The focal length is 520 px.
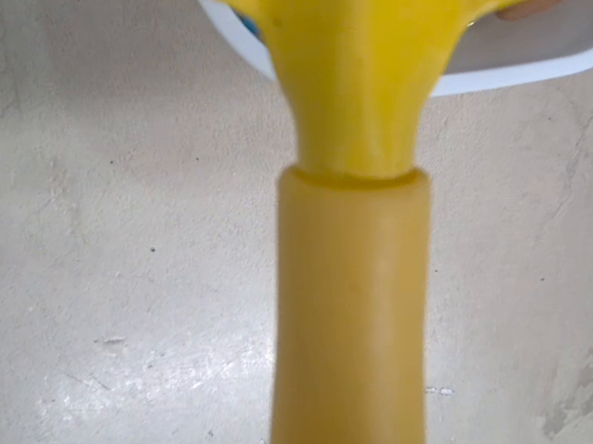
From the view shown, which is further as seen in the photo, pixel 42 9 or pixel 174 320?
pixel 174 320

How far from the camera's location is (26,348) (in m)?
0.200

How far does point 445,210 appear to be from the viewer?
0.752ft

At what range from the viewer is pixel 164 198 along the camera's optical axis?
20.0cm

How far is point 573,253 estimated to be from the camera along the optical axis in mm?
252

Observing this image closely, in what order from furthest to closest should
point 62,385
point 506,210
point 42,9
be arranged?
point 506,210 → point 62,385 → point 42,9

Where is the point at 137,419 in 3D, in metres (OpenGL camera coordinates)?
(-0.063, -0.075, -0.215)

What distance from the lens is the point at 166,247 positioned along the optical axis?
0.669 feet

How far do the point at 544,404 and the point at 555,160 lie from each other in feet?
0.403

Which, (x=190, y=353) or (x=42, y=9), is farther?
(x=190, y=353)

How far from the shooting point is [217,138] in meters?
0.200

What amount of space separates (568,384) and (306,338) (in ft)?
0.860

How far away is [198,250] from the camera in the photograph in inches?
8.14

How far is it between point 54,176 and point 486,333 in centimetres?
19.8

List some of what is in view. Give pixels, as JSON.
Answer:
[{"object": "shovel", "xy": [351, 333]}]

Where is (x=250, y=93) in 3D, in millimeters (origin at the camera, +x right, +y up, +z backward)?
(-17, 46, -200)

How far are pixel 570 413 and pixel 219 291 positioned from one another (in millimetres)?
204

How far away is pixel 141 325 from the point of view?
0.208 meters
